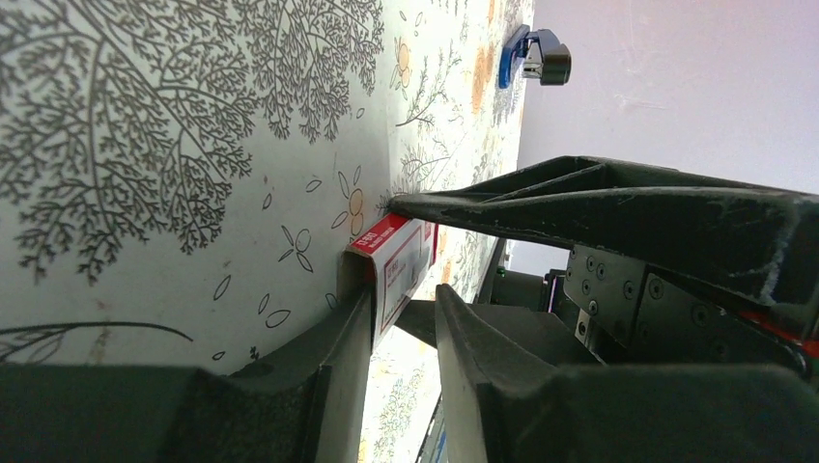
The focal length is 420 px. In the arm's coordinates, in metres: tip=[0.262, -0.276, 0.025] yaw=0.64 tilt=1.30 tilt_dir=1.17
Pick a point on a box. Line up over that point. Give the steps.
Box: at (387, 259)
Where the gripper would land: (405, 288)
Offset right in the image ≈ -0.002 m
Offset up in the image ≈ 0.010 m
Image right, in the arm's axes = (cos(yaw), sin(yaw)) = (cos(0.64), sin(0.64)) = (0.802, 0.597)
Image up, in the arm's axes = (-sin(yaw), cos(yaw)) = (-0.597, 0.802)
Move = offset right × image right + offset up × image up = -0.002 × (0.802, 0.597) + 0.010 × (-0.597, 0.802) = (-0.008, 0.007) m
New position = tip + move = (0.262, -0.276) + (-0.008, 0.007) = (0.254, -0.269) m
Distance to move = √((-0.008)² + 0.007²) = 0.011 m
Lined up before the move (within 0.02 m)? 0.011 < 0.02, so yes
